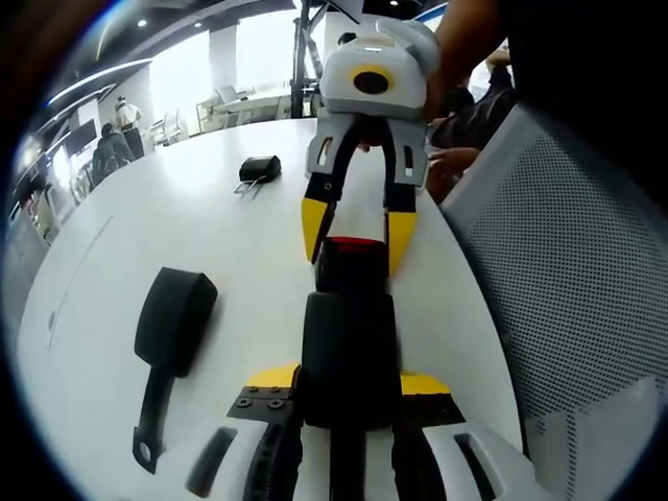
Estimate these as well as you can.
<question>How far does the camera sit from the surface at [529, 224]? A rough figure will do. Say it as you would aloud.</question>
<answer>Fifteen centimetres.</answer>
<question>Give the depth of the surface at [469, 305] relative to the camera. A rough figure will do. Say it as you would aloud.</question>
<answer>Sixteen centimetres.</answer>
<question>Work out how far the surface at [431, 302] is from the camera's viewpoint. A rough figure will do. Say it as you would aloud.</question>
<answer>Sixteen centimetres.</answer>
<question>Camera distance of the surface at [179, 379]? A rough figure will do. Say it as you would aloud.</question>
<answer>Eleven centimetres.</answer>
